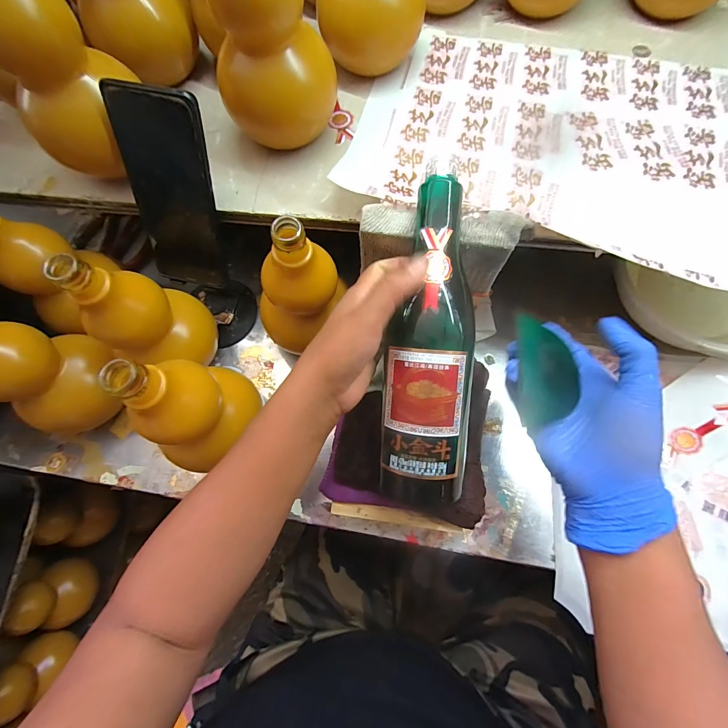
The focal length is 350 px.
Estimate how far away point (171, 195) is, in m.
0.308
